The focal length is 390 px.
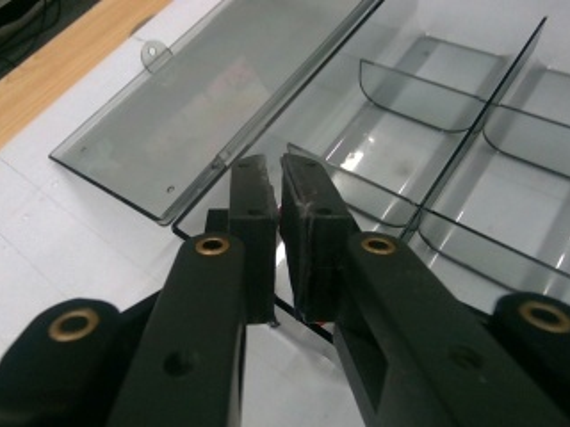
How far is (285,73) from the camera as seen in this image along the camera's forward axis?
22.4 cm

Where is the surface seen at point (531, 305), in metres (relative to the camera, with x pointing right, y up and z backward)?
(0.041, -0.015, -0.067)

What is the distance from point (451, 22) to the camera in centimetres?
23.0

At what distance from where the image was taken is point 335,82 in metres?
0.181

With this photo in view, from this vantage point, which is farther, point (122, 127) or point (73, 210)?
point (122, 127)

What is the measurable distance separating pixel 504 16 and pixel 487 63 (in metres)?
0.044

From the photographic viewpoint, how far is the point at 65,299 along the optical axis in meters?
0.169

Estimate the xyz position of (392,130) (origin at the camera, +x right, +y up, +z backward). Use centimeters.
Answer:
(5.1, 4.0, -19.1)

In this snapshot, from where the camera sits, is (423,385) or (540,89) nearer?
(423,385)

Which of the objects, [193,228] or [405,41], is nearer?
[193,228]

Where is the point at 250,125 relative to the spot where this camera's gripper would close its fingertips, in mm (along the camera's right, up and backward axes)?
(-10, 30, -44)

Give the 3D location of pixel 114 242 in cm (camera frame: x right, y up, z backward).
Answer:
(-8.3, -1.4, -18.2)

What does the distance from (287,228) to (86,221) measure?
0.138m

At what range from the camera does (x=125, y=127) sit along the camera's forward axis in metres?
0.221

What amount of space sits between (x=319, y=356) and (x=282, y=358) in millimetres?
14

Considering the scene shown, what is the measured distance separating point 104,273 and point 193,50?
0.155 metres

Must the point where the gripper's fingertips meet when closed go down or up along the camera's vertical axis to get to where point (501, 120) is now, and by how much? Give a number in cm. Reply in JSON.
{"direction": "up", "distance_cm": 3.9}

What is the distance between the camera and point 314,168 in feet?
0.355

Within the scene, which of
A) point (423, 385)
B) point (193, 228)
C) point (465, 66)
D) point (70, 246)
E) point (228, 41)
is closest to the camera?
point (423, 385)

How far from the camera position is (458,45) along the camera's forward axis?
0.217m

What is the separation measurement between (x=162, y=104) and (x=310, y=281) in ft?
0.586

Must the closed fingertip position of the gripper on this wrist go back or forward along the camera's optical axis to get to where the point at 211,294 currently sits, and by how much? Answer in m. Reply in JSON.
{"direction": "back", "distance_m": 0.044}

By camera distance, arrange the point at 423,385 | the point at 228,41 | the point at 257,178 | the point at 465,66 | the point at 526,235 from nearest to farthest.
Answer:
the point at 423,385
the point at 257,178
the point at 526,235
the point at 465,66
the point at 228,41

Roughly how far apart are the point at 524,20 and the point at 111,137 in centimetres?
24.2

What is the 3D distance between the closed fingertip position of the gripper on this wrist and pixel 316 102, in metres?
0.083

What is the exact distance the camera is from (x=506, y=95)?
0.194m

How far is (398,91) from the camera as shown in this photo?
0.187 m
